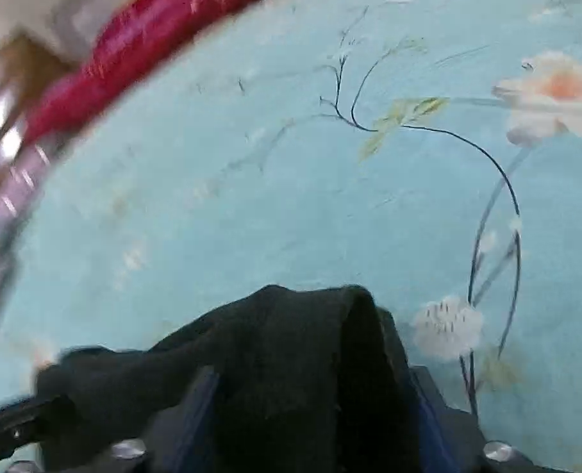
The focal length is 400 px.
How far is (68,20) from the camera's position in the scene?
156.4 cm

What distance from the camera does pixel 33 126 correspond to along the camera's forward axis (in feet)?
3.95

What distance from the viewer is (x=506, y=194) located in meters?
0.18

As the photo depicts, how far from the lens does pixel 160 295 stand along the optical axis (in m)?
0.32

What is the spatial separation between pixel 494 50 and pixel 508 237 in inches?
7.24

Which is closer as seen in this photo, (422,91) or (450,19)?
(422,91)

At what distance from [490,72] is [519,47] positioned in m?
0.04

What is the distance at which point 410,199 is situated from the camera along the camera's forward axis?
218 millimetres

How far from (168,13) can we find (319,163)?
3.071 ft

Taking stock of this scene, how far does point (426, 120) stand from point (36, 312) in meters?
0.57

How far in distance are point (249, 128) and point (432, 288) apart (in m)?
0.29

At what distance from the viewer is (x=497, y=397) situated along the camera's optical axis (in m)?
0.13

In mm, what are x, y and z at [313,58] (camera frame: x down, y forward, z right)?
(-211, 430, 24)

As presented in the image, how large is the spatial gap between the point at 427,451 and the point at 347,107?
0.29 metres

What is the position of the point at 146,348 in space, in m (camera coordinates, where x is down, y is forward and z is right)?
(0.085, 0.283, -0.114)

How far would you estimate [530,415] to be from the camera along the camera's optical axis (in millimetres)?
118

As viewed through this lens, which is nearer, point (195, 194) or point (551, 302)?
point (551, 302)

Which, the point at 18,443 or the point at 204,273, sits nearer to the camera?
the point at 18,443

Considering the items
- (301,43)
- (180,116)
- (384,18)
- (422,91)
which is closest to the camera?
(422,91)

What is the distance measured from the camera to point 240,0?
2.702 ft

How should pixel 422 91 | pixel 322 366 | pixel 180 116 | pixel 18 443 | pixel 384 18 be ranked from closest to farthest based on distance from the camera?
pixel 322 366 → pixel 18 443 → pixel 422 91 → pixel 384 18 → pixel 180 116

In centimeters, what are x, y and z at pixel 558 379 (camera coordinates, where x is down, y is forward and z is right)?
(5.3, 11.8, 10.3)

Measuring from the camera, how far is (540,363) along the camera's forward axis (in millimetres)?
127
